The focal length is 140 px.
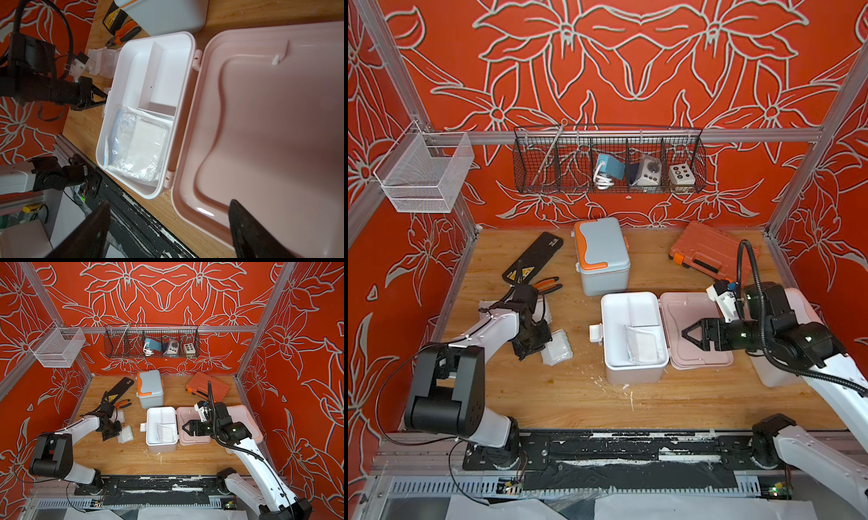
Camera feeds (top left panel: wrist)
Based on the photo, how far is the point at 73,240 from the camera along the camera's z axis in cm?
6.5

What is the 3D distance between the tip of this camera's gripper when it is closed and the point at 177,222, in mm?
251

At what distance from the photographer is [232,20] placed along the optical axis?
29.7 centimetres

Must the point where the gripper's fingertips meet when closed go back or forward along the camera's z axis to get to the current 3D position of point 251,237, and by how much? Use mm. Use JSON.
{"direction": "back", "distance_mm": 25}

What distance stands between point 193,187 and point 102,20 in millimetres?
650

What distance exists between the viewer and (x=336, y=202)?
13.1cm

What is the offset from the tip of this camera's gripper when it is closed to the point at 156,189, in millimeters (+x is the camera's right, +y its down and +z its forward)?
(-20, 24, 92)

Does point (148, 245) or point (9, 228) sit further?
point (9, 228)

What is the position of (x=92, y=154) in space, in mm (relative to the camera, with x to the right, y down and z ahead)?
(-278, 83, 506)

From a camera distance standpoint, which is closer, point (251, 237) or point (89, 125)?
point (251, 237)

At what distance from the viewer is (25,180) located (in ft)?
1.171

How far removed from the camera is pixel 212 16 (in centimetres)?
32.2

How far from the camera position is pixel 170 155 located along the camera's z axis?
194 mm

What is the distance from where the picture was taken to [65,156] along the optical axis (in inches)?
23.94

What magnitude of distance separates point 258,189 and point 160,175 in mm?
121

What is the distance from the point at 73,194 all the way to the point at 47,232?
248mm

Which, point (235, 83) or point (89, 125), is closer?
point (235, 83)

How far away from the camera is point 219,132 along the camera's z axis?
18.9cm

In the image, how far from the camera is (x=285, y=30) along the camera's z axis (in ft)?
0.523

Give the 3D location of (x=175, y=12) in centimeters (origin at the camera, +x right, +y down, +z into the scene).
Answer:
(0.6, -22.0, 28.7)

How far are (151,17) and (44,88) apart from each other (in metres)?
0.283

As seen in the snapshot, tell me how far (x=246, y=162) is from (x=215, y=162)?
3.6 centimetres

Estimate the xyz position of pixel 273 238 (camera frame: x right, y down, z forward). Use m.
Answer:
(0.046, 0.046, 0.066)

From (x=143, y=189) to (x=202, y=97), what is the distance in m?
0.147

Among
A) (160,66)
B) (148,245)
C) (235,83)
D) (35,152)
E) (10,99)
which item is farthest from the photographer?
(35,152)

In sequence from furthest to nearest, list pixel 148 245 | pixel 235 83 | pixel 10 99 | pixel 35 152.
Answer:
pixel 35 152
pixel 10 99
pixel 148 245
pixel 235 83

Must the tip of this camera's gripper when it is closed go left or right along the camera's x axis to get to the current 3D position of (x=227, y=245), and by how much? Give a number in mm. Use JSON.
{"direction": "right", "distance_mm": 60}
